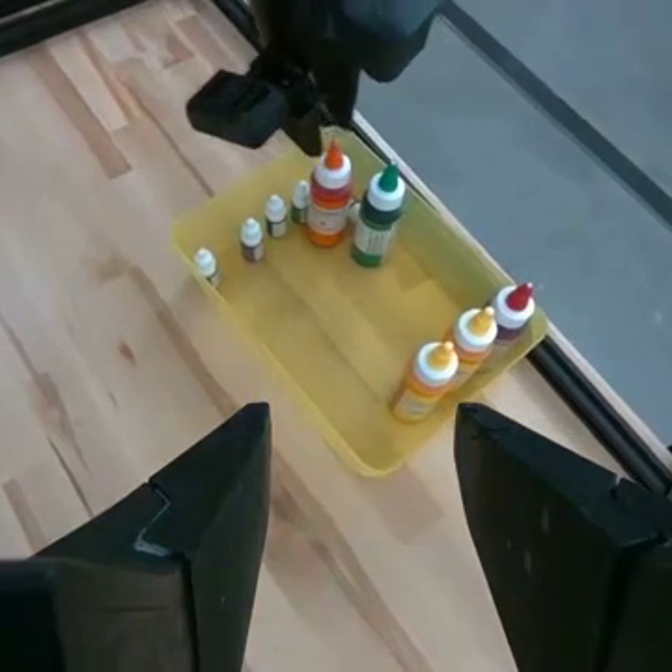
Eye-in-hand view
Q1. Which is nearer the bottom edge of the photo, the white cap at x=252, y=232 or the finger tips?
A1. The finger tips.

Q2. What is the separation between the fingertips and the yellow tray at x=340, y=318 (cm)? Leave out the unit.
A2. 41.6

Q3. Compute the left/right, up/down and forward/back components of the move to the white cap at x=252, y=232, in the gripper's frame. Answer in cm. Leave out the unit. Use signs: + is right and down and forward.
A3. [-6.4, 4.7, 41.0]

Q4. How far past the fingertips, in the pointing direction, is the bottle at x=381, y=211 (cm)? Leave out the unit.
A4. 38.2

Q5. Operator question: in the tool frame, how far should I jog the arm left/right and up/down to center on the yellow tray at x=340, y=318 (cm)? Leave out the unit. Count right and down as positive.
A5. [0.9, 11.9]

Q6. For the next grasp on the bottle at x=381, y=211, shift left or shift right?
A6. right

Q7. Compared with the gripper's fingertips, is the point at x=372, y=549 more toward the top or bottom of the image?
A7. Bottom.

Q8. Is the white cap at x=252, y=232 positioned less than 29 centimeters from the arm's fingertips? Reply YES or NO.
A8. NO.

